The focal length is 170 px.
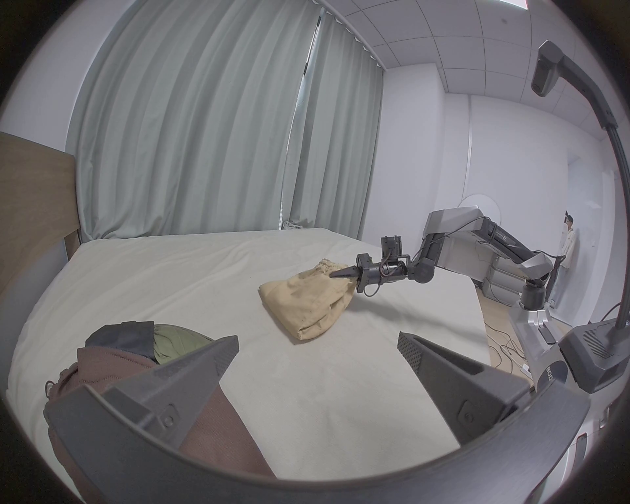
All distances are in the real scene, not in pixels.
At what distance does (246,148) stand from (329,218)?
3.761ft

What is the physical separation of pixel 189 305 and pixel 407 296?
2.315 ft

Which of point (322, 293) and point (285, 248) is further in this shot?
point (285, 248)

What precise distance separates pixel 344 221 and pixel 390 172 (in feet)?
3.020

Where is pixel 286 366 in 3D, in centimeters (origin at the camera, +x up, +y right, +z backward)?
(-20.7, -5.1, -27.2)

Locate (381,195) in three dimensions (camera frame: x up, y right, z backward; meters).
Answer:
(0.759, 0.882, -2.119)

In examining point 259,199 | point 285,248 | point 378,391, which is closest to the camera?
point 378,391

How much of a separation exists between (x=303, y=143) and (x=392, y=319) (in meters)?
1.484

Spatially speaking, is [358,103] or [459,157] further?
[459,157]

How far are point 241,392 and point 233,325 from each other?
0.159 metres

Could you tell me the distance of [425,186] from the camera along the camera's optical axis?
176.3 cm

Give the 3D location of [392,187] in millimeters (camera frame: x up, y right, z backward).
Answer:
(839, 1005, -2007)

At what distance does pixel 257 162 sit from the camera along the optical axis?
112.4cm

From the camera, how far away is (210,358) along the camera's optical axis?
0.065 metres

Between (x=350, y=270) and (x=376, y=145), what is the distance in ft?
7.563

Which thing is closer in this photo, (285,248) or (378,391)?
(378,391)

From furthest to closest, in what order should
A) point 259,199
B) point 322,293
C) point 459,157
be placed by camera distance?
point 459,157 → point 259,199 → point 322,293

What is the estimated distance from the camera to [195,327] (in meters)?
0.301

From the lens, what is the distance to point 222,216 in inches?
43.24

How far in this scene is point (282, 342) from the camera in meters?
0.324

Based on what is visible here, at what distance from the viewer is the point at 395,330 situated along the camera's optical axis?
0.404m

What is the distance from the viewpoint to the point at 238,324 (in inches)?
13.66

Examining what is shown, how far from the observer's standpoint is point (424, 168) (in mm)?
1723
